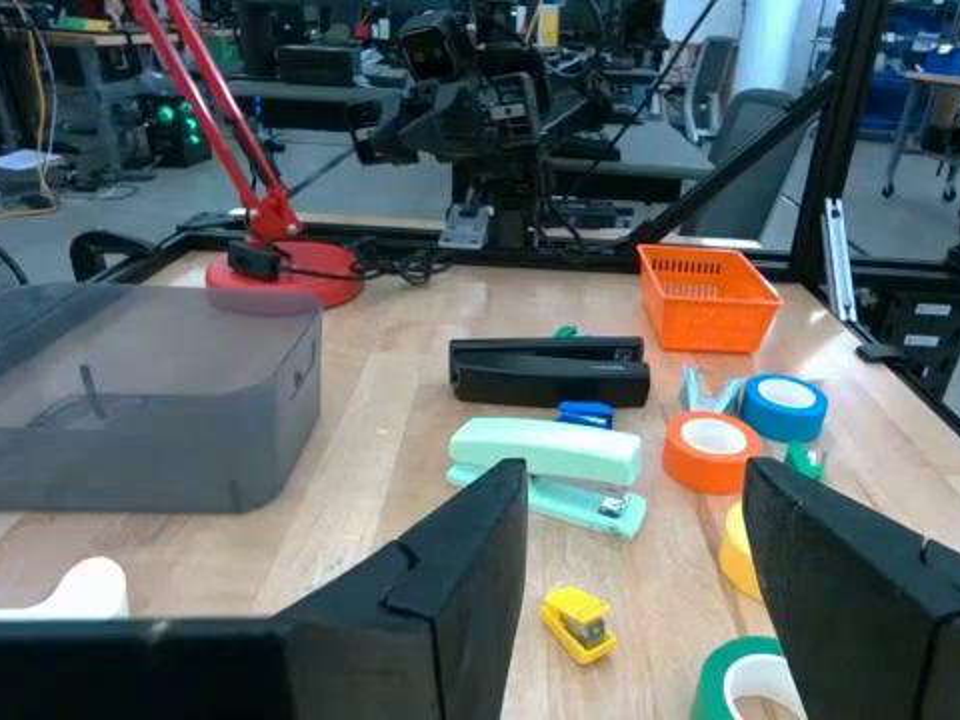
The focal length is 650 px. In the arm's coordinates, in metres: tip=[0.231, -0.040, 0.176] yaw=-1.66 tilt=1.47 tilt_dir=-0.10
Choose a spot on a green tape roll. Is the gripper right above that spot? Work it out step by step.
Green tape roll: at (749, 669)
Where the gripper would land: below the picture
Error right in the picture ≈ 0.079 m
Error up in the picture ≈ 0.103 m
Picture right, in the arm's axes = (cos(yaw), sin(yaw)) = (cos(-1.66), sin(-1.66)) = (-0.089, -0.996)
Picture up, in the arm's axes = (-sin(yaw), cos(yaw)) = (0.996, -0.089)
Move = error right · picture right + error up · picture up = 0.079 · (-0.089, -0.996) + 0.103 · (0.996, -0.089) = (0.096, -0.088) m
Goal = tip + move = (0.231, -0.040) + (0.096, -0.088) = (0.327, -0.128) m
Length of the move = √(0.096² + (-0.088)²) = 0.130 m
Lined up (within 0.02 m)? 0.130 ≥ 0.02, so no
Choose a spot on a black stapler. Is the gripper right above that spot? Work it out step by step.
Black stapler: at (509, 371)
Where the gripper would land: below the picture
Error right in the picture ≈ -0.046 m
Error up in the picture ≈ 0.338 m
Picture right, in the arm's axes = (cos(yaw), sin(yaw)) = (cos(-1.66), sin(-1.66)) = (-0.089, -0.996)
Picture up, in the arm's axes = (-sin(yaw), cos(yaw)) = (0.996, -0.089)
Move = error right · picture right + error up · picture up = -0.046 · (-0.089, -0.996) + 0.338 · (0.996, -0.089) = (0.341, 0.016) m
Goal = tip + move = (0.231, -0.040) + (0.341, 0.016) = (0.572, -0.024) m
Length of the move = √(0.341² + 0.016²) = 0.341 m
Lined up (within 0.02 m)? 0.341 ≥ 0.02, so no
